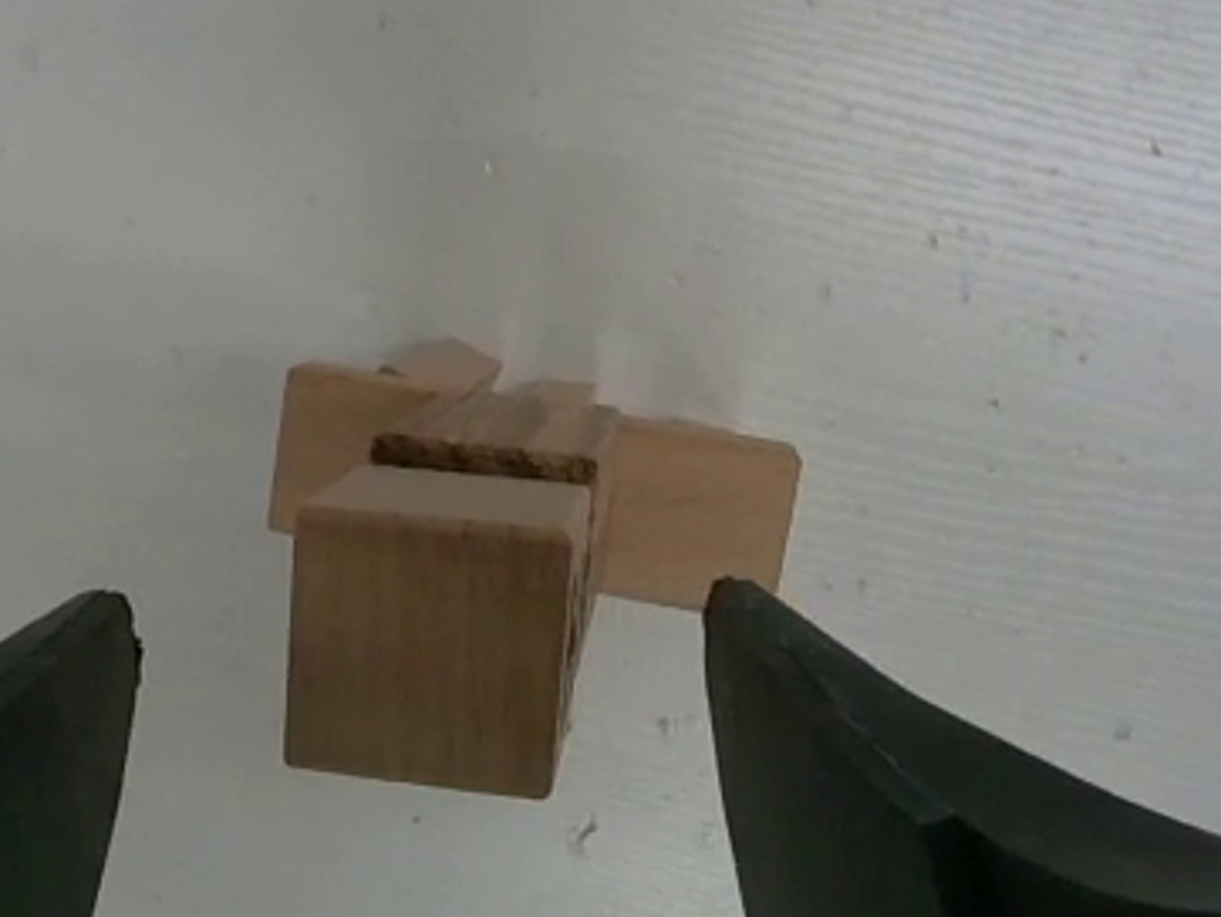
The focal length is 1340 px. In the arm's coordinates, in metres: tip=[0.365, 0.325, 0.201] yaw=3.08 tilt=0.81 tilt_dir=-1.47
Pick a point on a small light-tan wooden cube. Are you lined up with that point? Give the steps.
Small light-tan wooden cube: at (440, 584)
Going straight down, the gripper lands at: (418, 613)
Offset right in the image ≈ 0.004 m
Offset up in the image ≈ 0.004 m
Image right, in the arm's axes = (cos(yaw), sin(yaw)) = (cos(3.08), sin(3.08)) = (-0.998, 0.062)
Image up, in the arm's axes = (-sin(yaw), cos(yaw)) = (-0.062, -0.998)
Move = offset right × image right + offset up × image up = 0.004 × (-0.998, 0.062) + 0.004 × (-0.062, -0.998) = (-0.004, -0.004) m
Goal = tip + move = (0.365, 0.325) + (-0.004, -0.004) = (0.361, 0.321) m
Distance to move = √((-0.004)² + (-0.004)²) = 0.006 m
Lined up (within 0.02 m)? 0.006 < 0.02, so yes
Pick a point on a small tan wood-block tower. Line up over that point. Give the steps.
Small tan wood-block tower: at (463, 514)
Going straight down, the gripper lands at: (418, 613)
Offset right in the image ≈ 0.005 m
Offset up in the image ≈ 0.011 m
Image right, in the arm's axes = (cos(yaw), sin(yaw)) = (cos(3.08), sin(3.08)) = (-0.998, 0.062)
Image up, in the arm's axes = (-sin(yaw), cos(yaw)) = (-0.062, -0.998)
Move = offset right × image right + offset up × image up = 0.005 × (-0.998, 0.062) + 0.011 × (-0.062, -0.998) = (-0.006, -0.011) m
Goal = tip + move = (0.365, 0.325) + (-0.006, -0.011) = (0.359, 0.314) m
Distance to move = √((-0.006)² + (-0.011)²) = 0.013 m
Already lined up (within 0.02 m)? 0.013 < 0.02, so yes
